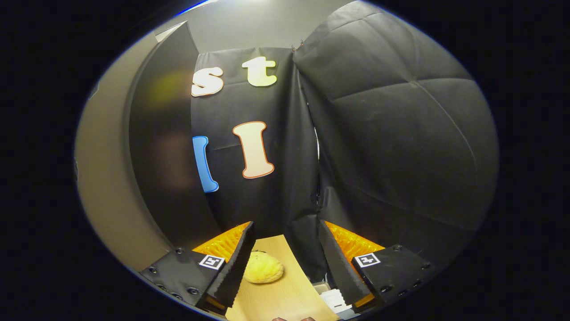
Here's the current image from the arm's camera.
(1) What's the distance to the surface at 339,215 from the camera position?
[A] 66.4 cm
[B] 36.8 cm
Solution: [A] 66.4 cm
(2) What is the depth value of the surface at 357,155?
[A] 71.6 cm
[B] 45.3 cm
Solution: [B] 45.3 cm
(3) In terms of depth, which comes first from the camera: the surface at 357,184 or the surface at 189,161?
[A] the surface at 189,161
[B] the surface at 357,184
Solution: [A] the surface at 189,161
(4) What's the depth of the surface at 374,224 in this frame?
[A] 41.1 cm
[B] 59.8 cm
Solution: [A] 41.1 cm
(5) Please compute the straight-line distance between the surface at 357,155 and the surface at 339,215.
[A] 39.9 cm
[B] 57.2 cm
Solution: [A] 39.9 cm
